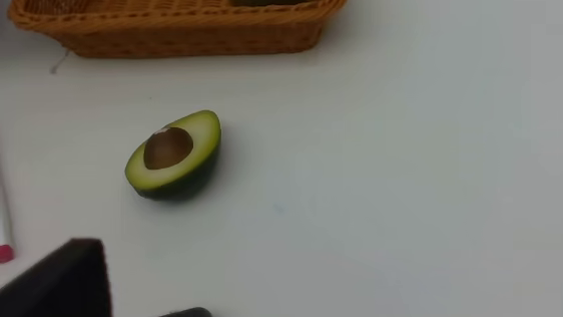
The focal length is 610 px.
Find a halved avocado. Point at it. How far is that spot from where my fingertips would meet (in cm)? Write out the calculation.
Where the fingertips would meet: at (335, 258), depth: about 12.0 cm
Halved avocado: at (172, 154), depth: about 43.7 cm
Ahead = object depth - fingertip depth = 43.7 - 12.0 = 31.7 cm
Right of the fingertips: about -11.0 cm
Down from the fingertips: about 0.5 cm
Straight-line distance = sqrt(ahead^2 + right^2 + down^2) = sqrt(31.7^2 + (-11.0)^2 + 0.5^2) = 33.6 cm
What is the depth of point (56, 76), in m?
0.553
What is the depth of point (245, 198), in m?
0.455
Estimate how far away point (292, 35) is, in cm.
53.0
